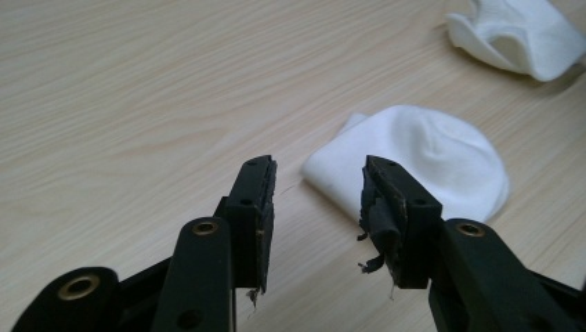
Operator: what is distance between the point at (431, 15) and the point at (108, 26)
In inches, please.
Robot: approx 11.4 in
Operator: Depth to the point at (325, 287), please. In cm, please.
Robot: It's about 13.8 cm away.
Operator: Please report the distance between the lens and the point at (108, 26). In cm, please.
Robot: 26.2 cm, roughly.
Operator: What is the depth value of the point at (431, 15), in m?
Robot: That's 0.273 m.
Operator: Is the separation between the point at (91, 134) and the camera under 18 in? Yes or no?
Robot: Yes.
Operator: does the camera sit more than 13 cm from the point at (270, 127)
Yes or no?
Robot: Yes.
